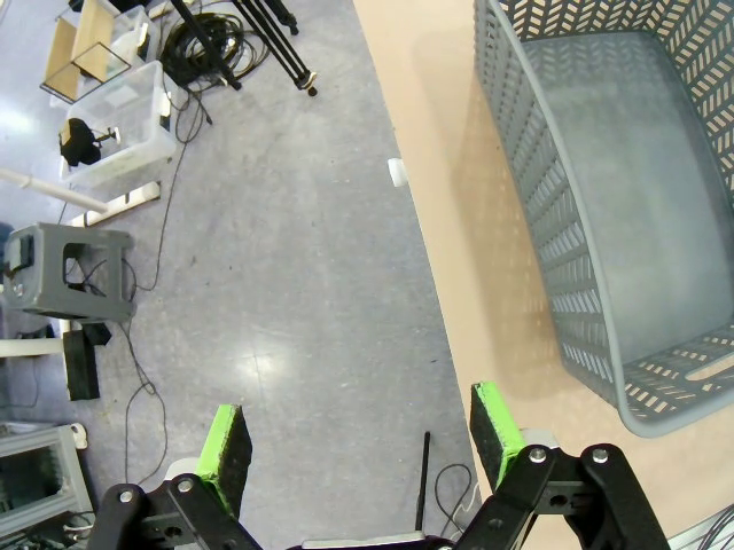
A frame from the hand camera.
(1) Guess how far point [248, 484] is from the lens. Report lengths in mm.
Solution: 1223
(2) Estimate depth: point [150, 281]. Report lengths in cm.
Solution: 135.1
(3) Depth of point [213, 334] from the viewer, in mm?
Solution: 1283
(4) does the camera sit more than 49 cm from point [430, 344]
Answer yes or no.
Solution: Yes
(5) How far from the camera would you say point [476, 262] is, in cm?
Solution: 30.0
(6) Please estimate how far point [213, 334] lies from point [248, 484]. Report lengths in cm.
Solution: 51.7
